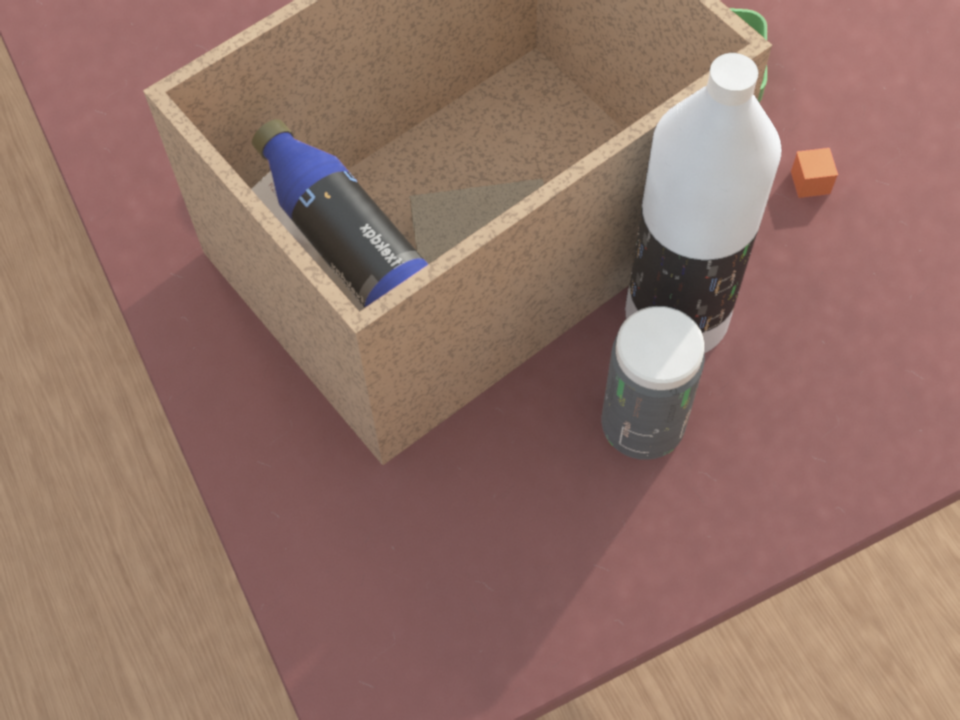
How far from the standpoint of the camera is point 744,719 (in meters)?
1.832

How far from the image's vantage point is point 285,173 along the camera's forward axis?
99.9 cm

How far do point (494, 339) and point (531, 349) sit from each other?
0.074 meters

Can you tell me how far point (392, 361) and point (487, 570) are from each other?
7.65 inches

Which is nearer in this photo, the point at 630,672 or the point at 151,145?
the point at 151,145

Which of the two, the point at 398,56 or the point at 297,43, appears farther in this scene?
the point at 398,56

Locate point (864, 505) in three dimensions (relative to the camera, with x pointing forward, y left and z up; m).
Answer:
(1.046, -0.301, -0.114)

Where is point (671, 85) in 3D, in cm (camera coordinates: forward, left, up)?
(110.3, -15.8, 22.7)

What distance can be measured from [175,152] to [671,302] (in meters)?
0.395

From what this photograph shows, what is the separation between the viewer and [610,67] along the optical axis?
116.7 cm

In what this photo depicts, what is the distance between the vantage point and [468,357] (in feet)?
3.363

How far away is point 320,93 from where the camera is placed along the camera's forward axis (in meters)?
1.091

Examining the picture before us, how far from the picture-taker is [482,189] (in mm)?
1145

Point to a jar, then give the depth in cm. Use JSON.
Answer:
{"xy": [652, 382], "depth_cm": 94.7}

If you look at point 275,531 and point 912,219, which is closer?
point 275,531

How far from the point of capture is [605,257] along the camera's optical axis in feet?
3.485

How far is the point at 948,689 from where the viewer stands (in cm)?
184.7

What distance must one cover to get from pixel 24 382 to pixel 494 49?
1.182m
